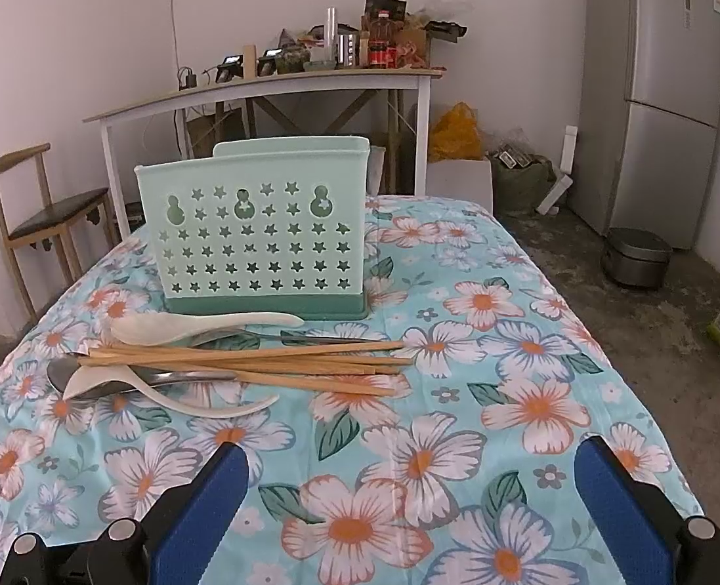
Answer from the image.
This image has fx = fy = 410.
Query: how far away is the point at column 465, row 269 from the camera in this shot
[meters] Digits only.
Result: 0.386
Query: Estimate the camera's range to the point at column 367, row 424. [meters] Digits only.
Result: 0.229
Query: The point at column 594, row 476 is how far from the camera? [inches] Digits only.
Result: 3.3
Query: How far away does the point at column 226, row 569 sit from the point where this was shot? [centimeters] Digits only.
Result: 14.7
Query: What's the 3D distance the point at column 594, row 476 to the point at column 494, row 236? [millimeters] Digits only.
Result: 415
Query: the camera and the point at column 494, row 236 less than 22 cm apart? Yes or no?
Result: no
